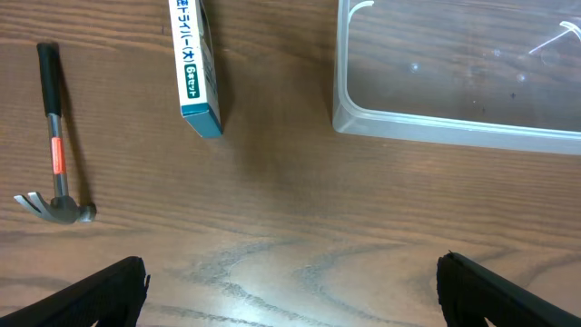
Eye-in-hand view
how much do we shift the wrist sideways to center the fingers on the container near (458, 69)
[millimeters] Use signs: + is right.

182

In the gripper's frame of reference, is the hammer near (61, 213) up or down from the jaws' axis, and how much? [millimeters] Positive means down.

73

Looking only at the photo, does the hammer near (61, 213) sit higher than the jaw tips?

yes

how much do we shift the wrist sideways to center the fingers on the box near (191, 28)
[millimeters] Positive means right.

-80

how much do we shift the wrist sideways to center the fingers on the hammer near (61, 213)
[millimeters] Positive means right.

-194

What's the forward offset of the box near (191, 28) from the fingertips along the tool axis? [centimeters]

18.3

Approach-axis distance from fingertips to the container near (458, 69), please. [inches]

10.3

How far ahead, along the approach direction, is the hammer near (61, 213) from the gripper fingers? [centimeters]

13.1

